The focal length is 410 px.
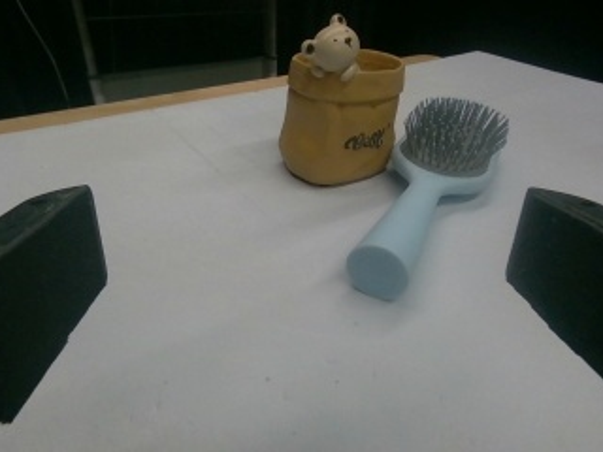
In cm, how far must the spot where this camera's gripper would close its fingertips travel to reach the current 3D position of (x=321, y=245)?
12.7

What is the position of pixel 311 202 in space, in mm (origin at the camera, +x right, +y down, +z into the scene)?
(7, -15, 271)

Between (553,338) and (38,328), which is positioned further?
(553,338)

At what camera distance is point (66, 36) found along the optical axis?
1.383 meters

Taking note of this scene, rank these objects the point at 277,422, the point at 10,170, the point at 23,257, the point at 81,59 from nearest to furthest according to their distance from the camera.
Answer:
the point at 23,257, the point at 277,422, the point at 10,170, the point at 81,59

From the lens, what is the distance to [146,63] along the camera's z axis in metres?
1.633

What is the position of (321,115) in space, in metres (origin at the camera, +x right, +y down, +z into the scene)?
(0.012, -0.070, 0.260)

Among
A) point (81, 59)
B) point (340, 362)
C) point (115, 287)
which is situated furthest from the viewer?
point (81, 59)

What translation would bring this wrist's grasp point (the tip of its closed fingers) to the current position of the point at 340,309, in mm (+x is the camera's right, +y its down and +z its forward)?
(17, 44, 86)

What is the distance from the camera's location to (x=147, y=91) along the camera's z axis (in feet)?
5.403

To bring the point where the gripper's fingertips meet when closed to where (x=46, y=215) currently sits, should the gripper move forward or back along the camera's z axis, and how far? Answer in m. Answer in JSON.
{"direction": "back", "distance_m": 0.039}

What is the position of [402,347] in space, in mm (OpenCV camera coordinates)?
(43, 52, 177)

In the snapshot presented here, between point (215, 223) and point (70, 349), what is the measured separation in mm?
106

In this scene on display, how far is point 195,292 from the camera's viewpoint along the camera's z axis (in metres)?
0.197

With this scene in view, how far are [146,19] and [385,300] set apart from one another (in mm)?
1723

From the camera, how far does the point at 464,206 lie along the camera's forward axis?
0.908 feet

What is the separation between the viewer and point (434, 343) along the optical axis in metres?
0.180

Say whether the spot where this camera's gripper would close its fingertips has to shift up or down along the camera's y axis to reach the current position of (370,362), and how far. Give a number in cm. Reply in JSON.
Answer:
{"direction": "down", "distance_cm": 6.1}

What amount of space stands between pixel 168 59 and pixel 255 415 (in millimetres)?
1784

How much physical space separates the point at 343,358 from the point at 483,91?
437mm

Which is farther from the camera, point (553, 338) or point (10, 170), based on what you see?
point (10, 170)

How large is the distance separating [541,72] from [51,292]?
2.171 feet

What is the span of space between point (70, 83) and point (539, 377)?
5.558 ft

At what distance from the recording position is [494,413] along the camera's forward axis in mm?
154

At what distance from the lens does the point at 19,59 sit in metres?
1.303

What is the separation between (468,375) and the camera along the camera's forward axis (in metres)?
0.167

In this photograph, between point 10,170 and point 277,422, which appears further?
point 10,170
